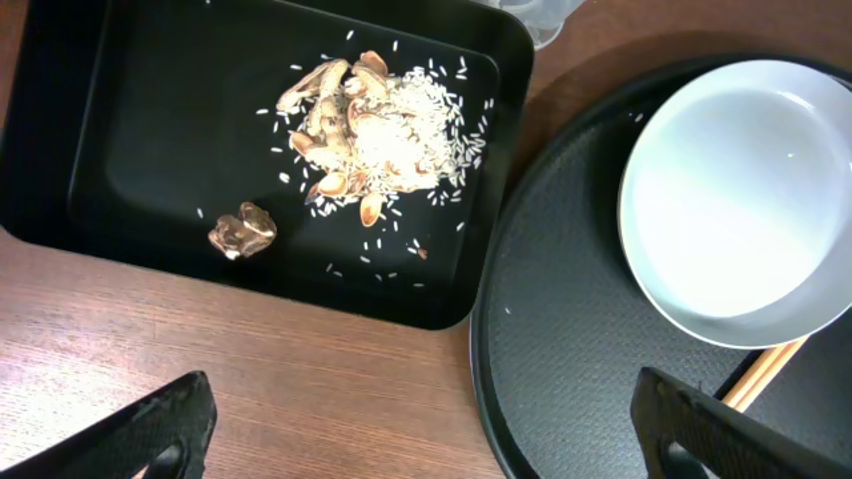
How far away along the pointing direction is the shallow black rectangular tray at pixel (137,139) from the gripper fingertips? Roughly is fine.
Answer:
20 centimetres
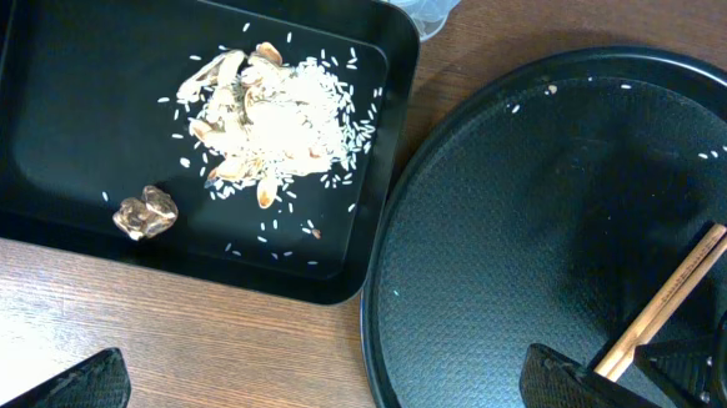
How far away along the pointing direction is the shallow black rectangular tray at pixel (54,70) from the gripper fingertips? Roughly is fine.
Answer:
21 centimetres
